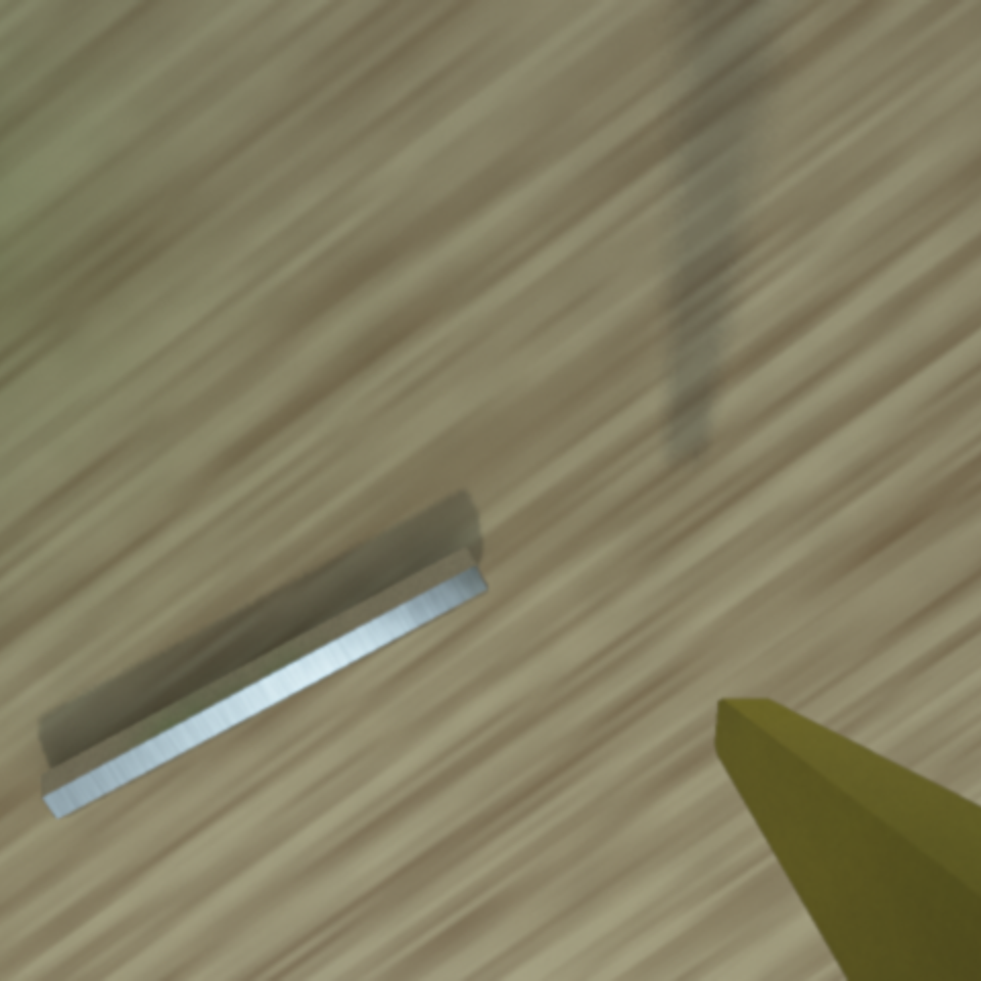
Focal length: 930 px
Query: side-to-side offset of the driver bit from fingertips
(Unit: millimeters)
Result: 15 mm to the left
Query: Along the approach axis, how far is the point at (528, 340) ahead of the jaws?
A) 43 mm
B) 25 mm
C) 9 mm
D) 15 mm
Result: B)
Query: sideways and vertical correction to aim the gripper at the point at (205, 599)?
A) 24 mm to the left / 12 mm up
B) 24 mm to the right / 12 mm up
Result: A)
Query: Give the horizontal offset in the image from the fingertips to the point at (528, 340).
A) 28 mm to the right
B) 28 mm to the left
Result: A)
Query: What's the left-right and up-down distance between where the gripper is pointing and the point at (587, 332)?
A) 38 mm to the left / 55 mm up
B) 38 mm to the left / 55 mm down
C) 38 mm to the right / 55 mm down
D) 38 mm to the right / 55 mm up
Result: D)
